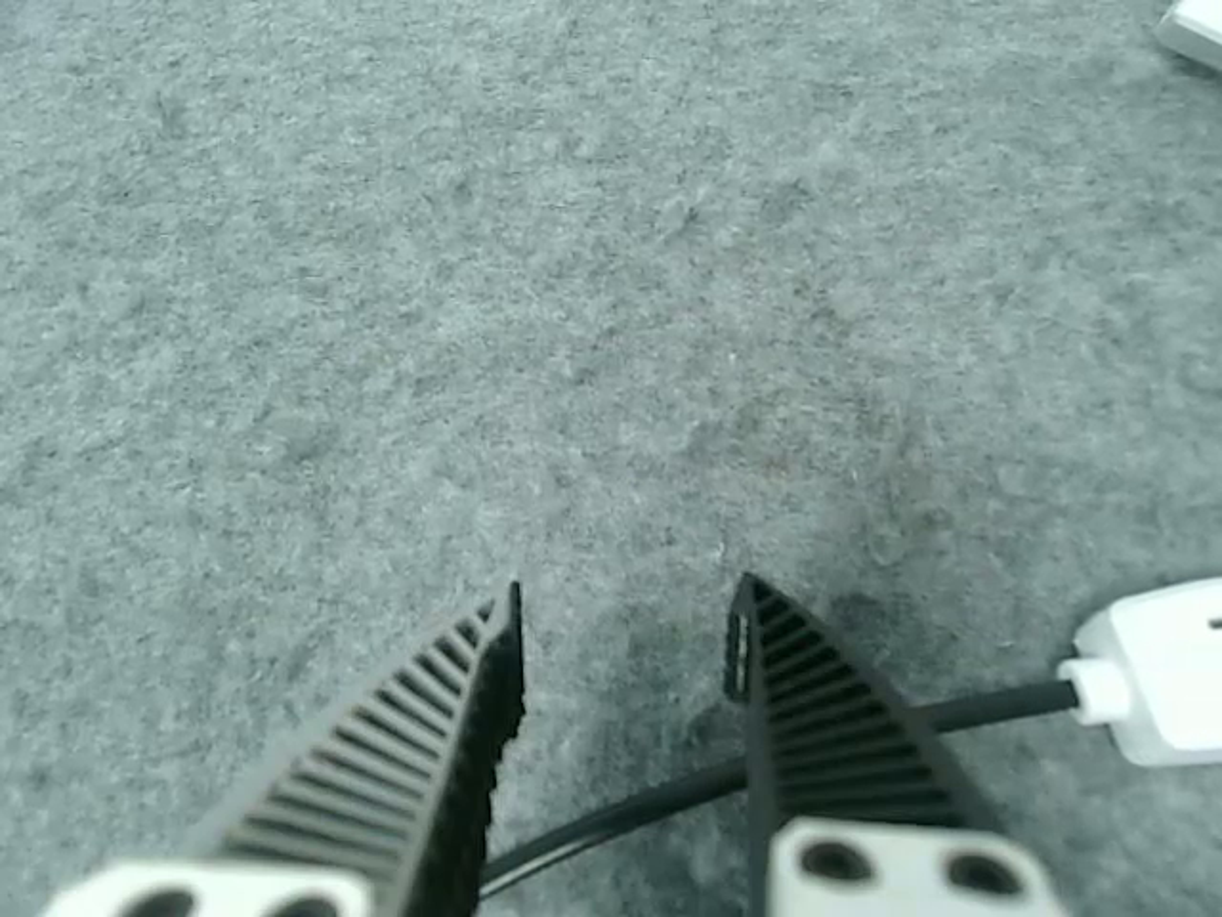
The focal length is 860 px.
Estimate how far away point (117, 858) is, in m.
0.17
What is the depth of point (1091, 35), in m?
0.28
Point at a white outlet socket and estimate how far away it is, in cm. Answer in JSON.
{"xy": [1165, 669], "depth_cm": 14.9}
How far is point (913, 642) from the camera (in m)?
0.18
